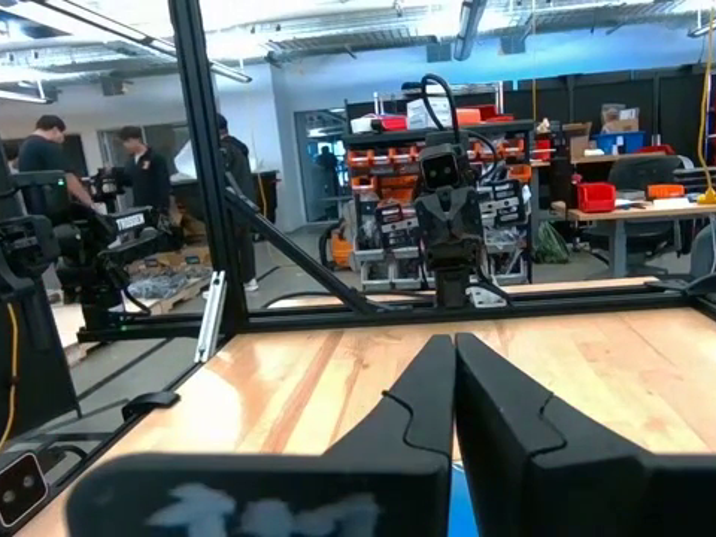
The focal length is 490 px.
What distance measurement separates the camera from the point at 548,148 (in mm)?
2490

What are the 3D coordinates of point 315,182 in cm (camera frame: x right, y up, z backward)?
(-45.3, 95.1, -540.2)

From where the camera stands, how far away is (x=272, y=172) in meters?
5.312

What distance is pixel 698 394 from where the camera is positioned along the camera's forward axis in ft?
1.492

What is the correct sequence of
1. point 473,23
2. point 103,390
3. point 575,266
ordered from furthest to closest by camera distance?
point 473,23
point 575,266
point 103,390

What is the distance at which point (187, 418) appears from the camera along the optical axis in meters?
0.549

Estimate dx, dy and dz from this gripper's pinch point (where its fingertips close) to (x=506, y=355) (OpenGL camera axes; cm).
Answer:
(17.0, -9.3, -49.3)

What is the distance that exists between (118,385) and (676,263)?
11.743 ft

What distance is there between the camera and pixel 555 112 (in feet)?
14.046

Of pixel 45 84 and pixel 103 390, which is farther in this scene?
pixel 45 84

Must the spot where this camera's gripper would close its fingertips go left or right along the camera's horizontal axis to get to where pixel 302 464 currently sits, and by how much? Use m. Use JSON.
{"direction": "left", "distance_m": 0.025}

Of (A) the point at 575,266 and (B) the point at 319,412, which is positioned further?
(A) the point at 575,266

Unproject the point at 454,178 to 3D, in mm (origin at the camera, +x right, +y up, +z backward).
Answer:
(125, 116, -610)

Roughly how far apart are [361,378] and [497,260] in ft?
5.880

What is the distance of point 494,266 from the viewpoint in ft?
7.395

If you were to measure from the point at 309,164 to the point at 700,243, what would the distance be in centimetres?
393.8

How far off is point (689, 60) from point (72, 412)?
562.7cm

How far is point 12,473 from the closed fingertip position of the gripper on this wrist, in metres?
0.441

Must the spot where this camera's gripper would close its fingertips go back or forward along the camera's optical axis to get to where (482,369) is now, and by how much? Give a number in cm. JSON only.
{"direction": "back", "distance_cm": 2.5}

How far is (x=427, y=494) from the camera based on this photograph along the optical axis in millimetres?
34

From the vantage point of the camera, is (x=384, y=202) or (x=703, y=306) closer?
(x=703, y=306)

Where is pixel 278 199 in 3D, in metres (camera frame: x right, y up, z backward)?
(-0.862, 0.768, -5.426)

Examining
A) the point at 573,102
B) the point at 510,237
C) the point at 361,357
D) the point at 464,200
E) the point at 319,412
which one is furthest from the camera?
the point at 573,102

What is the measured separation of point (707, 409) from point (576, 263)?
10.828 feet

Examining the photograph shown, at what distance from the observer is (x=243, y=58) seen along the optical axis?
5291 millimetres

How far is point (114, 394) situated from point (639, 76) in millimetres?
4719

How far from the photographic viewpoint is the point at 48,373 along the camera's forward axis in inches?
95.54
